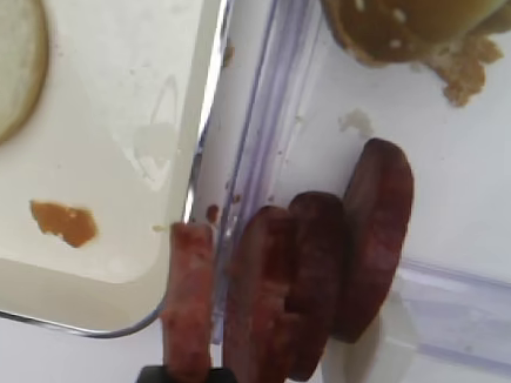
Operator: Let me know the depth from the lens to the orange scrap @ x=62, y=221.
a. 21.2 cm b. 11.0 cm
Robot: a.
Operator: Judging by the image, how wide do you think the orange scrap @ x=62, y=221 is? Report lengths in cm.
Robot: 1.2 cm.
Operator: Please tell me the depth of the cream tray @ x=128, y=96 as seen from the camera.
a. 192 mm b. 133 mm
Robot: a.
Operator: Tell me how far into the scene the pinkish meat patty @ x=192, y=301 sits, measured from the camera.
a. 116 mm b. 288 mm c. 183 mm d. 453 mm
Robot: a.
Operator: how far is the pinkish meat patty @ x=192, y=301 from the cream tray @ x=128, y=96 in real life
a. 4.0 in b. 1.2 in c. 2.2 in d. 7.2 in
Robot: a.
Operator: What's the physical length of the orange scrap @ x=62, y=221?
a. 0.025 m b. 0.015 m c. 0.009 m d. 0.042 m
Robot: a.
